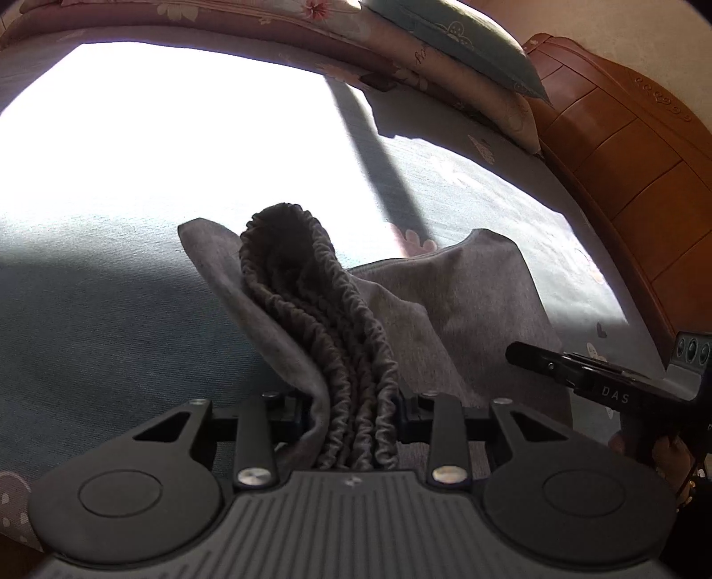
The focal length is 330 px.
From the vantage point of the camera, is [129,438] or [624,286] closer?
[129,438]

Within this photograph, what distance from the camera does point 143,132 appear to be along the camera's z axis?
294 mm

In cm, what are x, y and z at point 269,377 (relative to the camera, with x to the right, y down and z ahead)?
(-5.6, 5.2, 21.6)

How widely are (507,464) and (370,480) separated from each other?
0.101 feet

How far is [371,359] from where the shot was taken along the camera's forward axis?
0.125 meters

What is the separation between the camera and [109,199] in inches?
9.06

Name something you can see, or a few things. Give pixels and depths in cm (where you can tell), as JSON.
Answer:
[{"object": "wooden headboard", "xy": [631, 147]}, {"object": "pillow", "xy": [463, 40], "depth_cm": 69.7}, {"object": "bunched elastic waistband", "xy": [311, 293]}, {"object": "bed", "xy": [111, 321], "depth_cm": 18.4}]

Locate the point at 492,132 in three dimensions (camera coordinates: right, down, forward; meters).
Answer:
(0.468, -0.560, 0.937)

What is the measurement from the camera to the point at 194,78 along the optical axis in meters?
0.408

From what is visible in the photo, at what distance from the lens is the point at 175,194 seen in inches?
10.47

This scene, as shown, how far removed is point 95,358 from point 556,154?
1.422 meters

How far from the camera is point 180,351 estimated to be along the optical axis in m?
0.197

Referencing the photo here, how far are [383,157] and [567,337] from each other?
1.270 feet

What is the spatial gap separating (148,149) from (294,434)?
1.126 feet

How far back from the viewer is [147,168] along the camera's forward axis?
0.268m

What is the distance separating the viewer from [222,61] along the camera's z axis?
0.481m

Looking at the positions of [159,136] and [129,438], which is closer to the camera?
[129,438]

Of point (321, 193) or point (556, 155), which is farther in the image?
point (556, 155)
